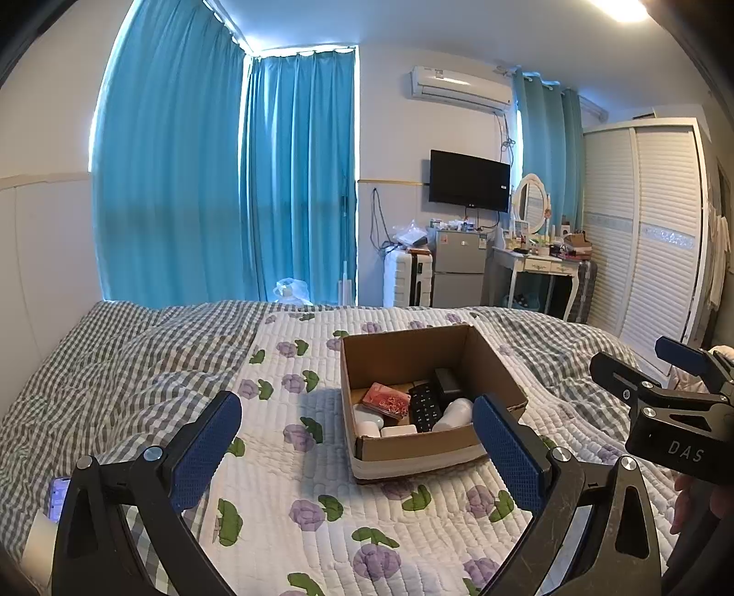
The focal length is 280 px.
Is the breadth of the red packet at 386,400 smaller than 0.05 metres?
no
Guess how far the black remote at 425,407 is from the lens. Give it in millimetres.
403 millimetres
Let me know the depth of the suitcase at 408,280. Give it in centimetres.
180.6 centimetres
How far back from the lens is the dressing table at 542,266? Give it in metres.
1.741 metres
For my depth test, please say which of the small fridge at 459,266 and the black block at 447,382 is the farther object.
the small fridge
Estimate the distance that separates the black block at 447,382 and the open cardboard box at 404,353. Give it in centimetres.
8.4 centimetres
